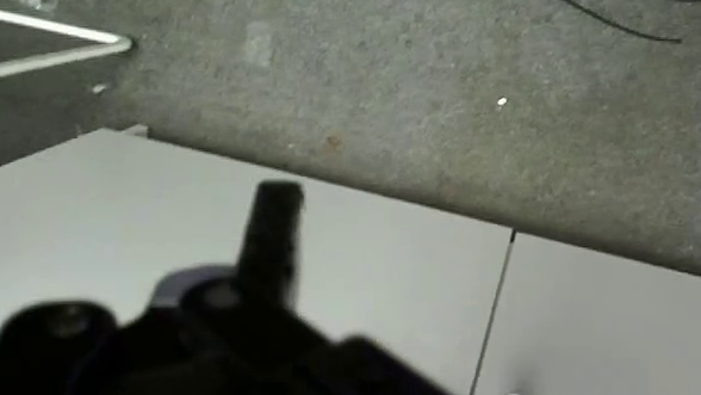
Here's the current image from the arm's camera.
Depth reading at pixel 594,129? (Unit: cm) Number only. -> 124
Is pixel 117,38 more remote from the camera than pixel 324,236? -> yes
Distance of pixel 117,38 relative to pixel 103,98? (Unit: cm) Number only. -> 11
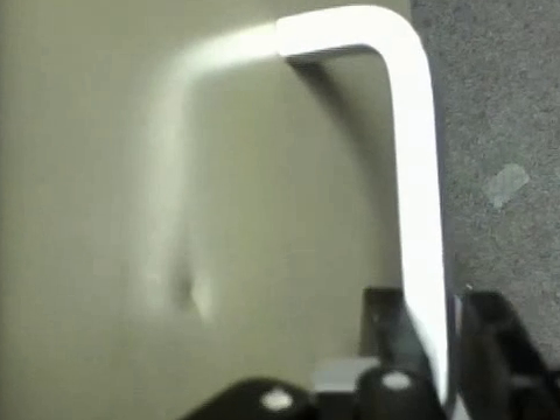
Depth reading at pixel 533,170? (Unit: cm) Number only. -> 131
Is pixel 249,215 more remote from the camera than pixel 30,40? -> yes
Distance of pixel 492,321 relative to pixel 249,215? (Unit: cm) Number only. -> 5
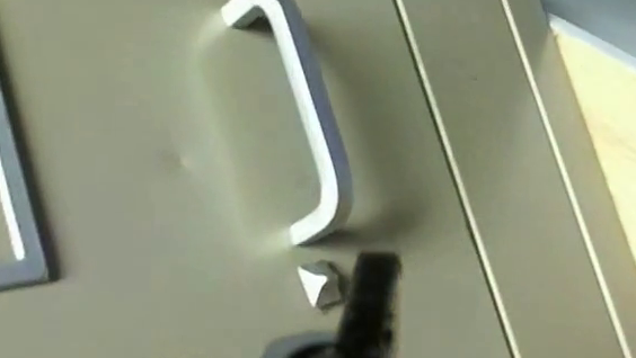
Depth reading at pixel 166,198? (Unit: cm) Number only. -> 28
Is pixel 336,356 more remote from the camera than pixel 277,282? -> no
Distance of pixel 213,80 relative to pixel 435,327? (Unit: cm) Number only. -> 13
